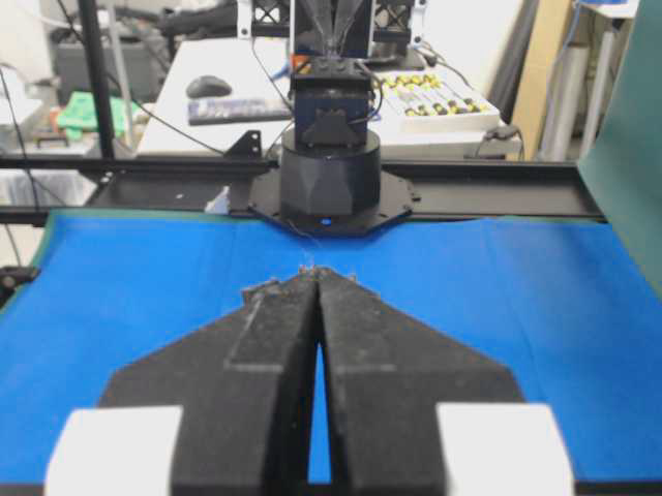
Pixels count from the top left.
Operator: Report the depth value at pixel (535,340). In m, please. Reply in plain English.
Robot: Roughly 0.619m.
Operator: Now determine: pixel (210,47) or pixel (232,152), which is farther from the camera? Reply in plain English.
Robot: The farther one is pixel (210,47).
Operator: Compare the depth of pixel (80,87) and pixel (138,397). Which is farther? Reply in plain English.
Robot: Looks like pixel (80,87).
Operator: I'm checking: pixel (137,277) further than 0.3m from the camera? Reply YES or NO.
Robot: YES
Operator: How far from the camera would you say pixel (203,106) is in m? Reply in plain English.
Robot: Pixel (203,106) sits about 1.270m away.
